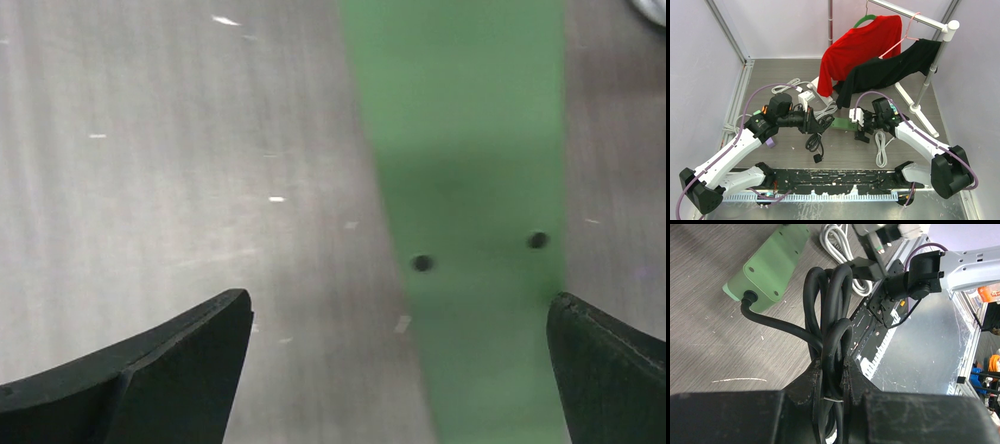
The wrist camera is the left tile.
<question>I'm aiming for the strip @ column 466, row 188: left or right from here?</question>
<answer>right</answer>
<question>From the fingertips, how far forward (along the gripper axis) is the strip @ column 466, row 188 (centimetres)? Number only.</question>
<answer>1.0</answer>
